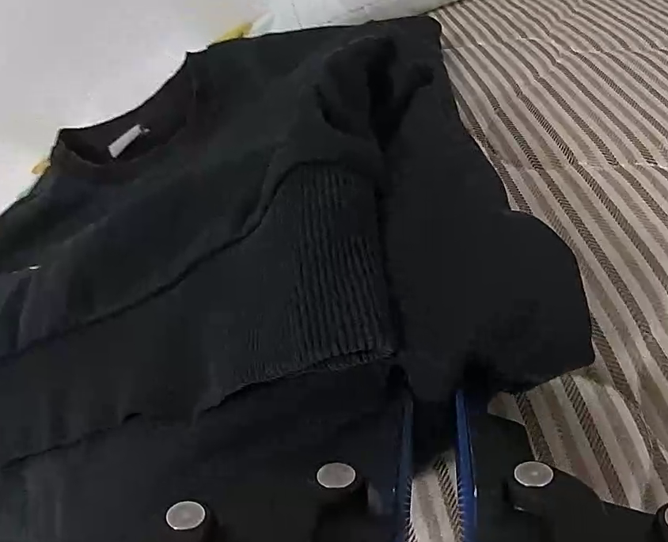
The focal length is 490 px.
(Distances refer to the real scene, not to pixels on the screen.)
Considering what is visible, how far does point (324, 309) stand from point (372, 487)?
57 millimetres

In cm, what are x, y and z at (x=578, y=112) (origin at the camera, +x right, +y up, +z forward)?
(11.8, 7.9, 20.9)

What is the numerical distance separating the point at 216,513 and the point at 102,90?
0.466m

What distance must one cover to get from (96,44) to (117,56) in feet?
0.089

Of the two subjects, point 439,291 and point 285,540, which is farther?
point 439,291

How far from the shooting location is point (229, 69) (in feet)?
1.030

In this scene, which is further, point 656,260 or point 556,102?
point 556,102

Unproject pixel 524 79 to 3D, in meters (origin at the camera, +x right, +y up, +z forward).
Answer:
(0.104, 0.108, 0.243)

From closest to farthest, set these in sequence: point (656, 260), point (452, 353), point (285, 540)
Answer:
point (285, 540), point (452, 353), point (656, 260)

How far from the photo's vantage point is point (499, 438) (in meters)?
0.089

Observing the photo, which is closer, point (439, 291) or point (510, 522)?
point (510, 522)

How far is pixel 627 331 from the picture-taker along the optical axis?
0.457 ft

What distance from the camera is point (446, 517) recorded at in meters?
0.133

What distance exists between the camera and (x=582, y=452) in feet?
0.407

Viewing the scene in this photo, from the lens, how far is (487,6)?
0.325 meters

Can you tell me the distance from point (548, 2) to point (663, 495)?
334mm

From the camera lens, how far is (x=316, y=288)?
134mm

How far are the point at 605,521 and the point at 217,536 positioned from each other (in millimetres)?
62

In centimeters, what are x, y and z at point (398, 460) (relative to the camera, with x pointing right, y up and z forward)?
(1.1, -3.6, 8.6)

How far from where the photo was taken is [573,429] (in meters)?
0.130

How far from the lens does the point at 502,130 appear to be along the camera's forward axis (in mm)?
224

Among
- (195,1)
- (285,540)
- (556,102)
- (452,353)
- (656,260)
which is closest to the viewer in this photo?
(285,540)

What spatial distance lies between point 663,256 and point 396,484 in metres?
0.133
